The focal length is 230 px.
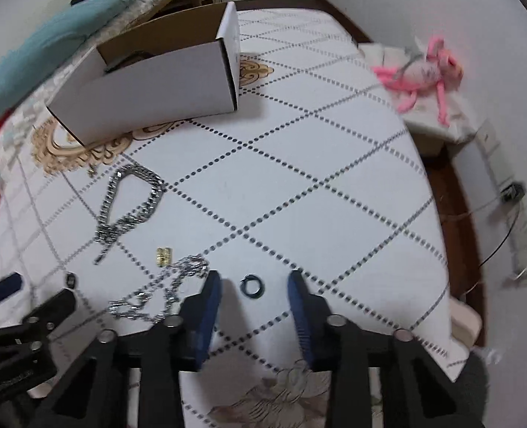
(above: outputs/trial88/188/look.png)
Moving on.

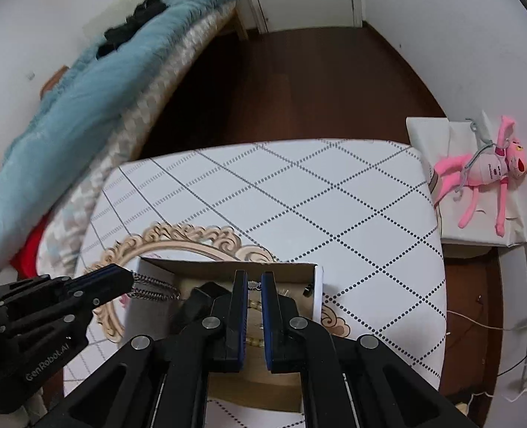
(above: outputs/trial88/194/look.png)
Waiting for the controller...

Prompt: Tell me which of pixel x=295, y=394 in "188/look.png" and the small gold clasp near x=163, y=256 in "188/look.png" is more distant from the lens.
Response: The small gold clasp near x=163, y=256 in "188/look.png".

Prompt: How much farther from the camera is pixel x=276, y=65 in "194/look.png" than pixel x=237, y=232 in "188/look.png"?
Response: 107.1 cm.

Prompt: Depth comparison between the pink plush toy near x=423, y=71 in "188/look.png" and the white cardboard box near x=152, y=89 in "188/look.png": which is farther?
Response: The pink plush toy.

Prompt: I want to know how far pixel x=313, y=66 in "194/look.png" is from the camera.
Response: 113.1 cm.

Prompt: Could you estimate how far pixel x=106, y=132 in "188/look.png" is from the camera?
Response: 17.4 cm.

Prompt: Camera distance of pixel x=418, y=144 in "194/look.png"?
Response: 54.5 cm.

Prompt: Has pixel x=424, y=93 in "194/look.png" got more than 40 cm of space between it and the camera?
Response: Yep.

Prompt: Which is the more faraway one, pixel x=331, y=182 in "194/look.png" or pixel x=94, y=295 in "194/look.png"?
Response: Pixel x=331, y=182 in "194/look.png".

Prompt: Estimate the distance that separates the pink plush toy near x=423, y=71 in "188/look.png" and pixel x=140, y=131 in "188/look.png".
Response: 72.8 cm.

